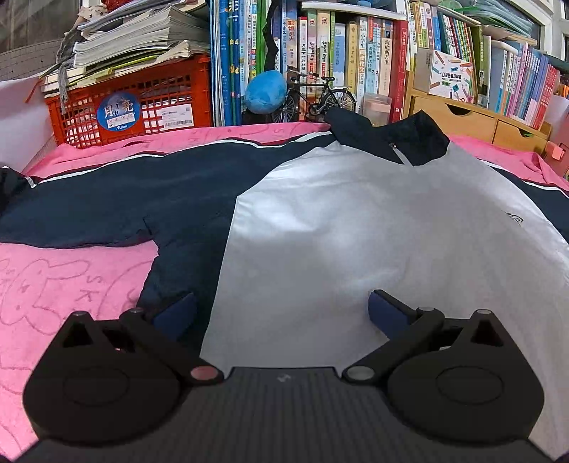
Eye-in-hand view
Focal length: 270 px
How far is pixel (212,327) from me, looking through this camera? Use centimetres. 12.4 cm.
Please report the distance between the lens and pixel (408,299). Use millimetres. 134 mm.
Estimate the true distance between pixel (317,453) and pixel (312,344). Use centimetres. 8.2 cm.
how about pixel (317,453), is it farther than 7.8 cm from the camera No.
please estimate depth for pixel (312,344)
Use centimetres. 11.6 cm.
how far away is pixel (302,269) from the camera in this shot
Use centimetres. 15.7 cm.
